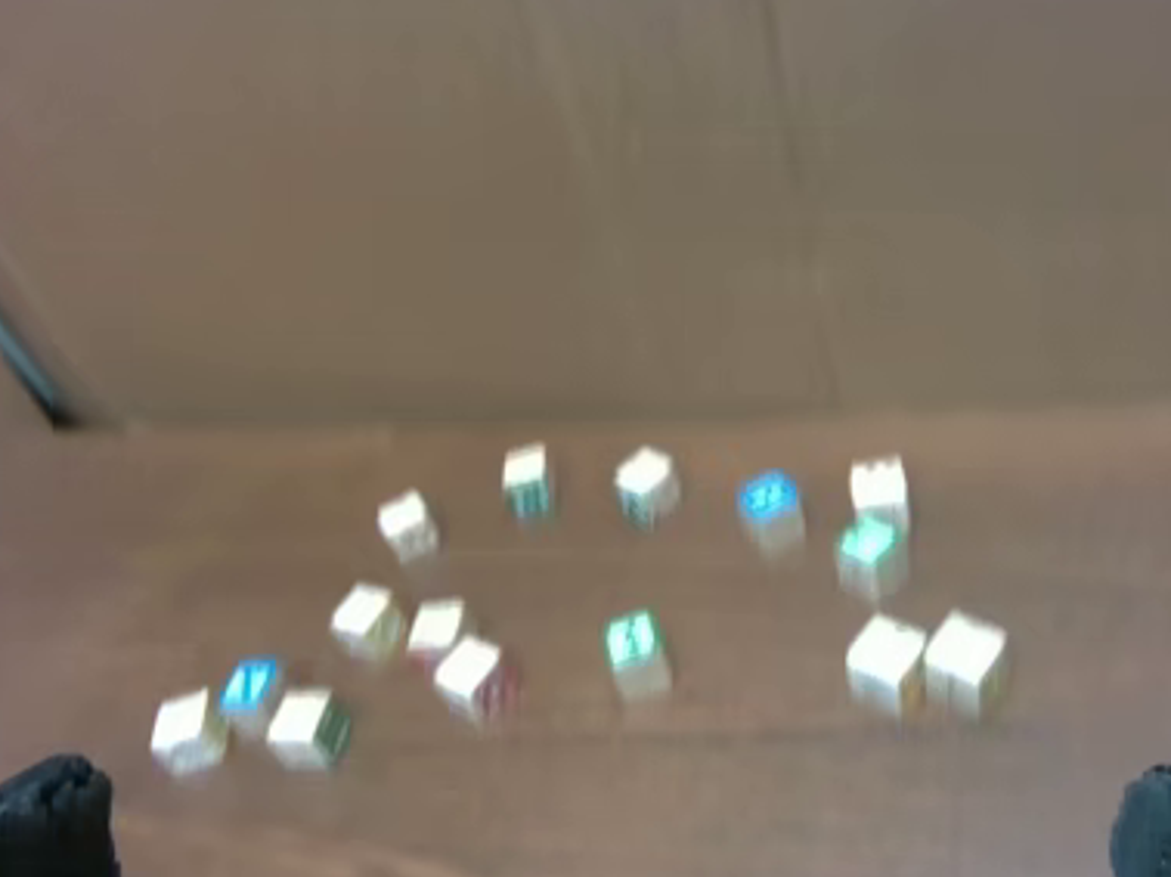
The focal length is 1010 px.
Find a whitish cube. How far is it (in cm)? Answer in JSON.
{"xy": [190, 729], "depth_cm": 58.5}
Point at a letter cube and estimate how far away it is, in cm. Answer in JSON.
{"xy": [636, 655], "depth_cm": 53.9}
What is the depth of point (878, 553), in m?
0.548
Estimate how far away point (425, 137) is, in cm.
69.1
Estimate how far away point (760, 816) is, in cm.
47.6
